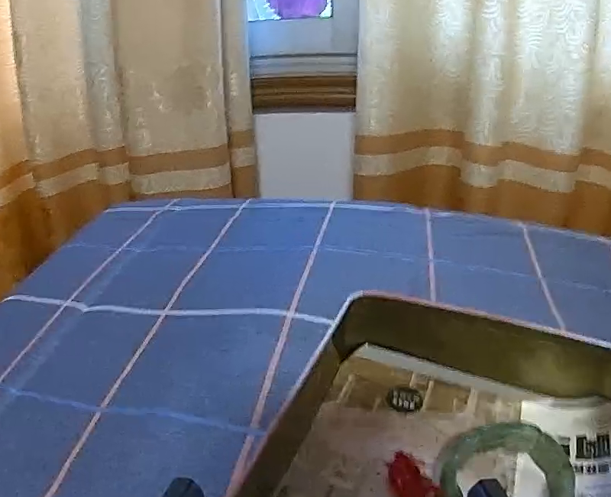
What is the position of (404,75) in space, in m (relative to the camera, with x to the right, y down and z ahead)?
(0.147, -0.279, 0.695)

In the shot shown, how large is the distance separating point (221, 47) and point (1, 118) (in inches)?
18.77

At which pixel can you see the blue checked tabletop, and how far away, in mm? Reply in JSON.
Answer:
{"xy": [100, 388], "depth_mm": 243}

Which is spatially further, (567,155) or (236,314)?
(567,155)

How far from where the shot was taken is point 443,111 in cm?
74.0

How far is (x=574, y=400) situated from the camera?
8.34 inches

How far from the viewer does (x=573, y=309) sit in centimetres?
30.0

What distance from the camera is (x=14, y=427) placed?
21.4 centimetres

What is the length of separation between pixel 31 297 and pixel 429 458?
32.4cm

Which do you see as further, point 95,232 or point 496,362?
point 95,232

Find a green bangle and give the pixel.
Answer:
(505, 472)

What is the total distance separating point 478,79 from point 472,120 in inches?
2.57

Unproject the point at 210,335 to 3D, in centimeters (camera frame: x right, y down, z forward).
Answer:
(-5.9, 5.2, 28.2)

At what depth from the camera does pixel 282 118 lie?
835 millimetres

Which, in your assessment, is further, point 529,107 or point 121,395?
point 529,107

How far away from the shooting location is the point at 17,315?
0.317m

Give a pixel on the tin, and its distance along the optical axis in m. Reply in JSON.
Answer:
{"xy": [489, 327], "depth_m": 0.218}

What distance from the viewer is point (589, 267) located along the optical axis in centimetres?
35.6

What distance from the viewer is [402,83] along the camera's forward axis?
2.298ft

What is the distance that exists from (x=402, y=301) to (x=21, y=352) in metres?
0.251
